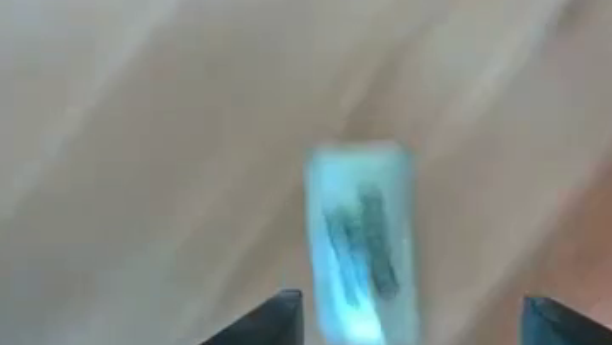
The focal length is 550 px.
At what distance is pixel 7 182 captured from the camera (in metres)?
0.173

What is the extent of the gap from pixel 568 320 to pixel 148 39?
13.9 centimetres

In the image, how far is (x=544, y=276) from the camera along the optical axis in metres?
0.175

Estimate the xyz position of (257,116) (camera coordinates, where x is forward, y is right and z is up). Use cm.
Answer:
(17.3, -1.4, 1.7)

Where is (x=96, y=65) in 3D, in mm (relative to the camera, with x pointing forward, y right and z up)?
(172, -60, 31)

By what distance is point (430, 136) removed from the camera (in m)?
0.173

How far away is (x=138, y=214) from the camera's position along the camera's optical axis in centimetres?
17.4

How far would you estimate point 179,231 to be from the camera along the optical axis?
6.86 inches

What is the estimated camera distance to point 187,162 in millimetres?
173

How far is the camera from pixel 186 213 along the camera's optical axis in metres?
0.174

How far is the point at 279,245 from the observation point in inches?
6.87

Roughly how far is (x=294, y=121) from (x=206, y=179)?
0.106ft

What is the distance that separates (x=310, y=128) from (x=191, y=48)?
0.042 metres

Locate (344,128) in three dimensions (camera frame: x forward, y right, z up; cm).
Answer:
(17.3, 1.2, 1.3)

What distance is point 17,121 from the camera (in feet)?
0.567

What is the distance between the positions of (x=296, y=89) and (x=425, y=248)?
65mm

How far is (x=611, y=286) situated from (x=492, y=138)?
67 millimetres

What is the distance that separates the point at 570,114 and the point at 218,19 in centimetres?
11.4
